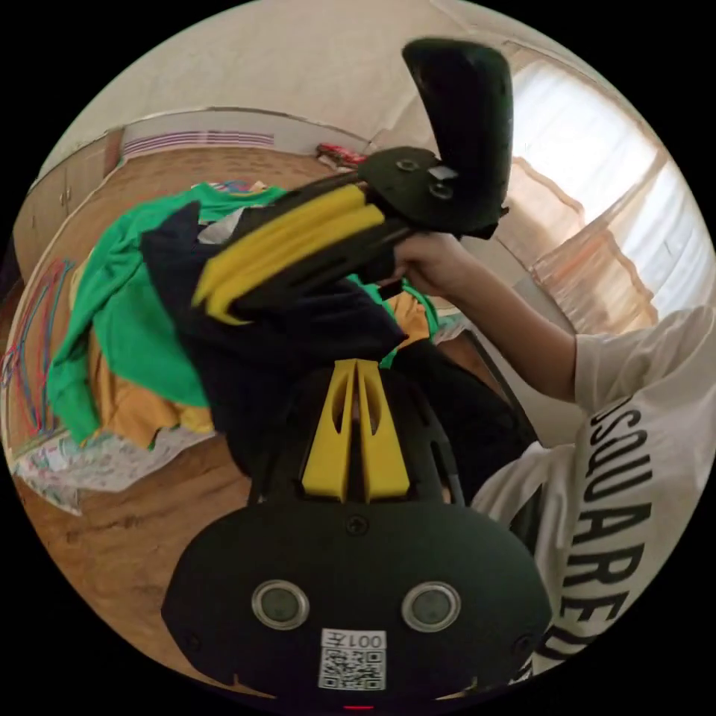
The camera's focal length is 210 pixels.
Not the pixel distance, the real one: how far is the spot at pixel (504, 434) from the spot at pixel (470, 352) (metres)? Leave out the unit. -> 1.579
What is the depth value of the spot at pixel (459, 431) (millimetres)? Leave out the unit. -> 293
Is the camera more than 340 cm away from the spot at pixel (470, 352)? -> No.
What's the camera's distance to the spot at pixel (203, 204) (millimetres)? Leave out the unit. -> 304
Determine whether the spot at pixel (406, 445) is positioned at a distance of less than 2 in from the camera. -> No.
